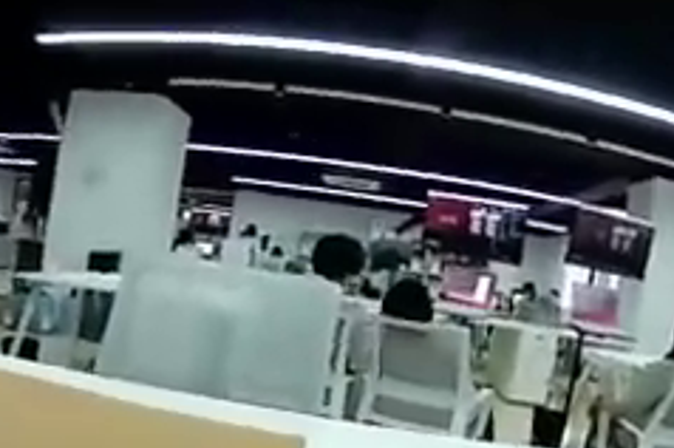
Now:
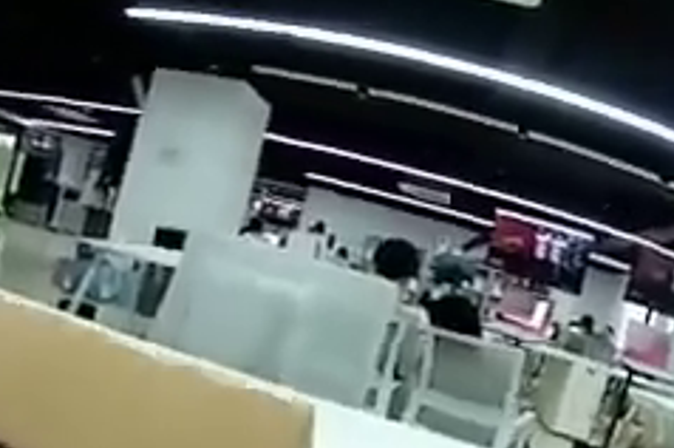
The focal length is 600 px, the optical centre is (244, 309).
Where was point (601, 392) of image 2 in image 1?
[553, 355]
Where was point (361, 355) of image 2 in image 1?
[311, 355]
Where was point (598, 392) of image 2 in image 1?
[550, 356]
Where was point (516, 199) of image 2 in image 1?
[446, 178]
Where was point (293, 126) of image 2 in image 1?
[214, 133]
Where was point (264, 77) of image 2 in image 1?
[181, 89]
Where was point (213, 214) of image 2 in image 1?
[144, 230]
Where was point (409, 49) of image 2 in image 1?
[323, 43]
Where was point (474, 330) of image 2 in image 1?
[425, 316]
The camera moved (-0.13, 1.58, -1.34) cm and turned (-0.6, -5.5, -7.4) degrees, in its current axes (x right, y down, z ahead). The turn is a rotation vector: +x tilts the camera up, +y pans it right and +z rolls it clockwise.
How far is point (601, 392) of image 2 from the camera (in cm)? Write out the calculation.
Same point in image 1: (553, 355)
Lens distortion: too large to triangulate
Depth ≈ 444.9 cm
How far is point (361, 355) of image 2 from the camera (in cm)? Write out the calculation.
Same point in image 1: (311, 355)
Lens distortion: small
Corrected for the turn = (311, 355) rotated by (0.6, 5.5, 7.4) degrees = (364, 361)
Disparity in y = 361 − 355 = 6 px, too small to triangulate
Depth ≈ 114.3 cm
